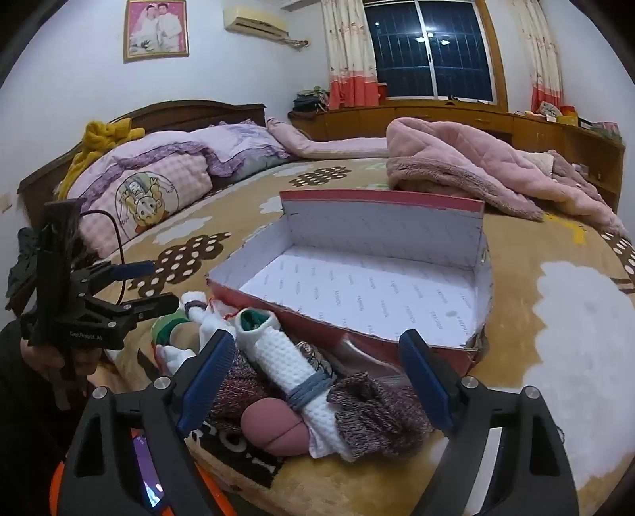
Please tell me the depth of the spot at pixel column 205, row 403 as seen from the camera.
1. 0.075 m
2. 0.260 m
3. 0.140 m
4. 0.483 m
1
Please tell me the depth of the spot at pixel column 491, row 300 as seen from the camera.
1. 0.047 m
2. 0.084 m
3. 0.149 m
3
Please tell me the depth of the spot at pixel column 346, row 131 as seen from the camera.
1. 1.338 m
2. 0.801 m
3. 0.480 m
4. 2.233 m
4
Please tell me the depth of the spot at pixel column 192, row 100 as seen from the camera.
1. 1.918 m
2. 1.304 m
2
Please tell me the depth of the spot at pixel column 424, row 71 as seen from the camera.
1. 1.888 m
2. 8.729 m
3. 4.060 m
1
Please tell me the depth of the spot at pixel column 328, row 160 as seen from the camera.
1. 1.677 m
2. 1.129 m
2
